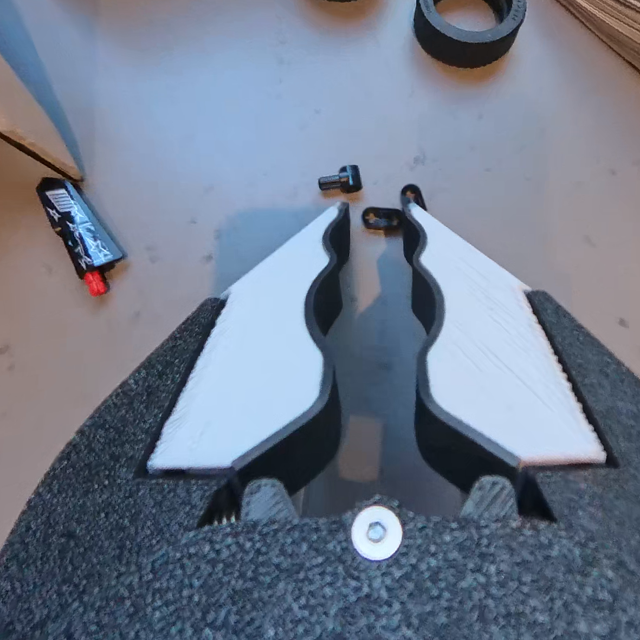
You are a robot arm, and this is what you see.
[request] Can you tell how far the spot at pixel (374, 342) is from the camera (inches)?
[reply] Somewhere near 5.9 inches.
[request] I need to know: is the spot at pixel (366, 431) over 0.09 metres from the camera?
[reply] Yes
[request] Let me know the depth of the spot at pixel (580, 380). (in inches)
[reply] The spot at pixel (580, 380) sits about 2.9 inches away.
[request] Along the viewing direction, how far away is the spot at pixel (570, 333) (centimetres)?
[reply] Around 8.1 centimetres.
